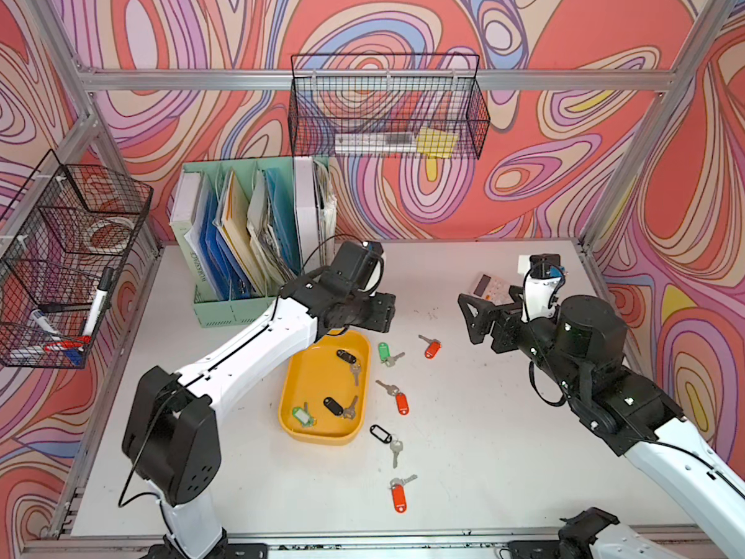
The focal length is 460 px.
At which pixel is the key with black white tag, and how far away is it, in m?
(375, 430), 0.902 m
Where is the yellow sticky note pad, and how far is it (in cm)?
(431, 141), 93.1 cm
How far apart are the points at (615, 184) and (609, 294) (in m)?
0.279
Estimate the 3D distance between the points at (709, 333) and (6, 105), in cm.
128.8
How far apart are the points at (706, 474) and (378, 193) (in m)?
0.872
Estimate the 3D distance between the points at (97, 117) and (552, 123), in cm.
98.3
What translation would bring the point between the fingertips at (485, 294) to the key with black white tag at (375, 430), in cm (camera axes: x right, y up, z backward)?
-16.3, -27.3, -18.3
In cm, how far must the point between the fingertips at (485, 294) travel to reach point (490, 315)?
10.1
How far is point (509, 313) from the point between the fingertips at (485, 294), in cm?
10.7
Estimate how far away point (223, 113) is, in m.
0.991
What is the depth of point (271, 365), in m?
0.548
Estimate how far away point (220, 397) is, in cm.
47.1
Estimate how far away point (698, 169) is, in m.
0.864
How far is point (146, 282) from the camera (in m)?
1.209
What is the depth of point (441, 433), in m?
0.901
